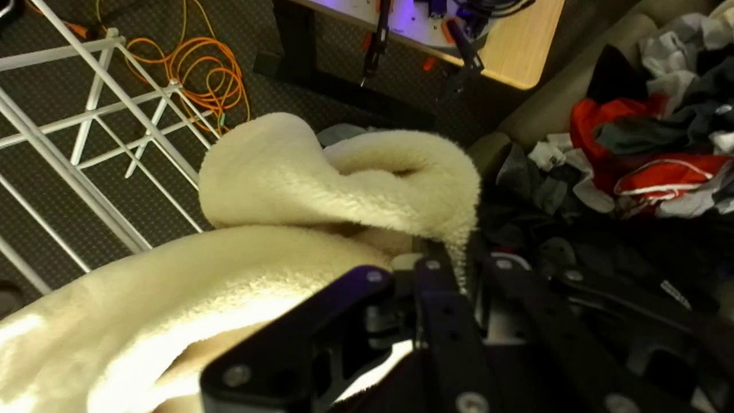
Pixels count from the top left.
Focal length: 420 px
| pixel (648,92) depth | 1143 millimeters. |
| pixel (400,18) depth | 710 millimeters. |
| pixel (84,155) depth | 1434 millimeters. |
